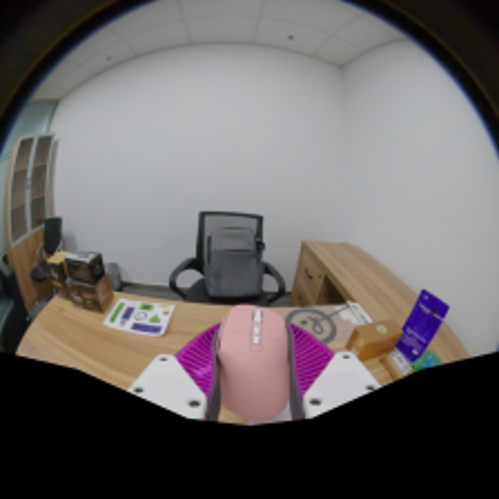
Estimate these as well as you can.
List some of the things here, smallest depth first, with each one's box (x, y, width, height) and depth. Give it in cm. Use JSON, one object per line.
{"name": "brown cardboard box", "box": [345, 321, 58, 40], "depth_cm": 36.0}
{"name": "white sticker sheet", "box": [105, 299, 71, 37], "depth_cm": 46.2}
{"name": "gray backpack", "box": [205, 227, 60, 72], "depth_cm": 109.7}
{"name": "black office chair", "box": [169, 212, 116, 95], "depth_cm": 123.4}

